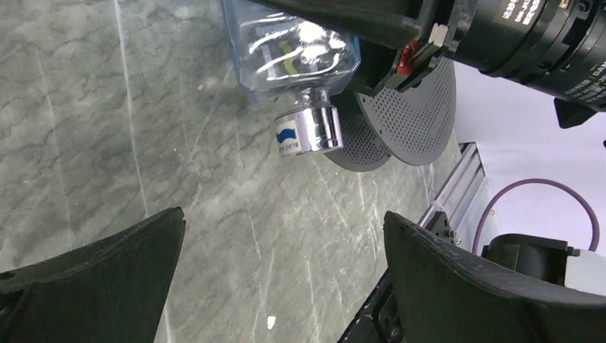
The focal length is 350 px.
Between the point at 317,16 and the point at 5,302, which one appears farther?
the point at 317,16

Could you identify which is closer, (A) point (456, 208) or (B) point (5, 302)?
(B) point (5, 302)

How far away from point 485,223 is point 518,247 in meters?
0.290

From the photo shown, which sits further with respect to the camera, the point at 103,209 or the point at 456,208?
the point at 456,208

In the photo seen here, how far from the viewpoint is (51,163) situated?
175 mm

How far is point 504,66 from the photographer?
0.181 m

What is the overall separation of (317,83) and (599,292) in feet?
0.971

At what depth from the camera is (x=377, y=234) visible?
0.376 metres

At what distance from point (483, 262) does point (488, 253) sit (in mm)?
305

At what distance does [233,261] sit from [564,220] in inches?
23.03

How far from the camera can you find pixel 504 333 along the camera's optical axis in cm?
6.3

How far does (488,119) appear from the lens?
568 mm

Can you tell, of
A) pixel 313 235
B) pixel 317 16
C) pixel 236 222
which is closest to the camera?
pixel 317 16

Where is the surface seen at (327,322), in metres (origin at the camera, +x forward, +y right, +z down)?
(0.310, 0.022, 0.136)

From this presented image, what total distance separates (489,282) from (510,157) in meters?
0.590

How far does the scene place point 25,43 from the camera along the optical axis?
17.1 centimetres

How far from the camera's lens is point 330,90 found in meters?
0.174

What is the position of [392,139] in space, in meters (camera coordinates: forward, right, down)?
(0.283, 0.072, -0.026)

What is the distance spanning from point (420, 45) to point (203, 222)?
16.9 centimetres

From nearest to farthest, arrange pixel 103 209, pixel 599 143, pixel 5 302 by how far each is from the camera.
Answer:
pixel 5 302 < pixel 103 209 < pixel 599 143

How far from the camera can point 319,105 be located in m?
0.166

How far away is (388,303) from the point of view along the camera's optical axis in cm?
36.2

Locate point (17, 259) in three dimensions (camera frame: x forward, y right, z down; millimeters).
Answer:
(162, -138, 42)
